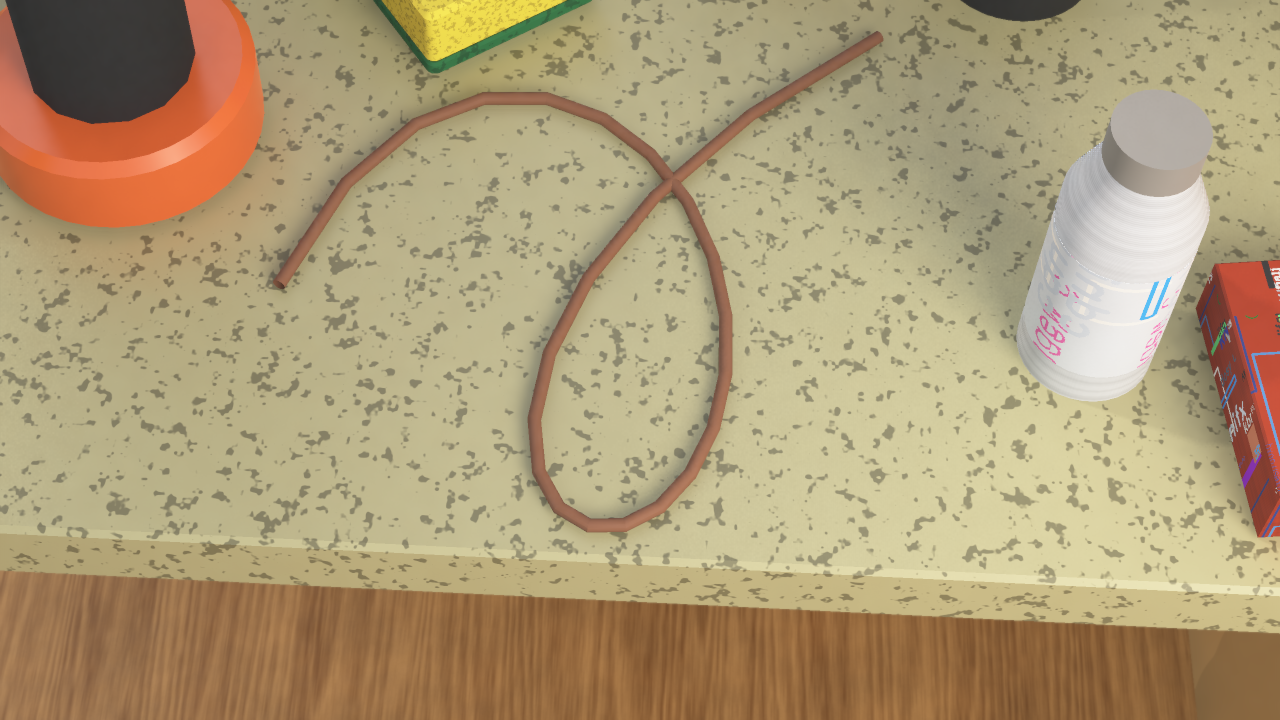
Which sits closer to the camera, the point at <623, 244> or the point at <322, 642>, in this frame? -> The point at <623, 244>.
Which sits closer to the camera, the point at <1082, 700> or the point at <692, 481>, in this frame? -> The point at <692, 481>.
Which sits closer to the camera, the bottle near <1118, 249> or the point at <523, 652>, in this frame? -> The bottle near <1118, 249>.
How much distance lies between the point at <1082, 700> and the bottle near <1118, 249>, point to point? -> 0.863 meters.
Estimate the camera's range to the point at <630, 490>. -> 0.715 meters.
